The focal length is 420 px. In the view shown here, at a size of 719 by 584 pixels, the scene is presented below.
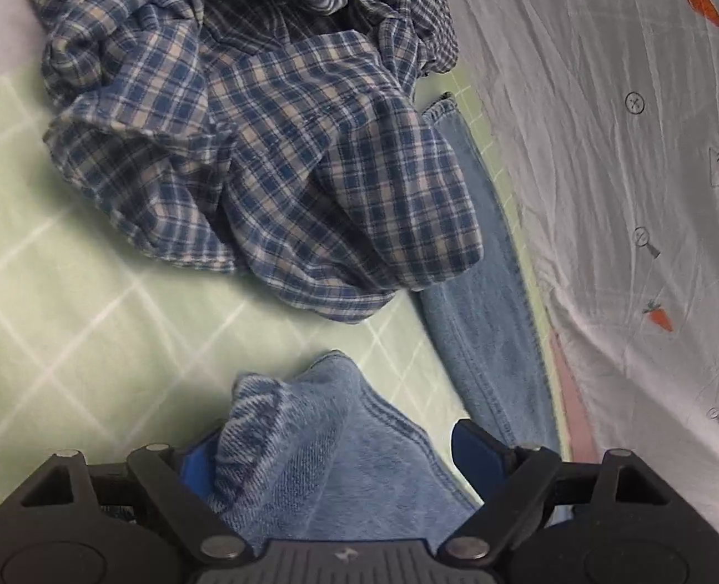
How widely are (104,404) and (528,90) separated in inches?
22.11

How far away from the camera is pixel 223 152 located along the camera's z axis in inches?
5.44

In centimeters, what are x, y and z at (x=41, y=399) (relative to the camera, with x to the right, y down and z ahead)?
(-10.6, 3.4, 10.4)

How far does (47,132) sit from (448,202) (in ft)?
0.49

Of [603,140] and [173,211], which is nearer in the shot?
[173,211]

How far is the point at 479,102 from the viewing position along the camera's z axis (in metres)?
0.48

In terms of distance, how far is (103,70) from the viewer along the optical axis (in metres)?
0.11

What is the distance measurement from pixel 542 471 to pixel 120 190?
144mm

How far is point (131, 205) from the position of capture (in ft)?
0.39

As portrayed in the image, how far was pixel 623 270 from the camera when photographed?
544mm

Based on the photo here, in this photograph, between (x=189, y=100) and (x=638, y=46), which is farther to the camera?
(x=638, y=46)

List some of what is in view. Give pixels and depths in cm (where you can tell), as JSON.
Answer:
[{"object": "crumpled blue plaid shirt", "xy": [256, 135], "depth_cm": 14.2}, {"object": "bunched trouser cuff", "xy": [322, 413]}]

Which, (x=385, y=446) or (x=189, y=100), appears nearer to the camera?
(x=189, y=100)

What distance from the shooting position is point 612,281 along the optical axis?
22.20 inches

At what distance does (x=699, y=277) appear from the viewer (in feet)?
1.54

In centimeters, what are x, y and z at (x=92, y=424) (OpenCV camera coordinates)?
(-9.4, 4.5, 11.7)

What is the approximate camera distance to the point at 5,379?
9.4 centimetres

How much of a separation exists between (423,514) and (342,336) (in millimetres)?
150
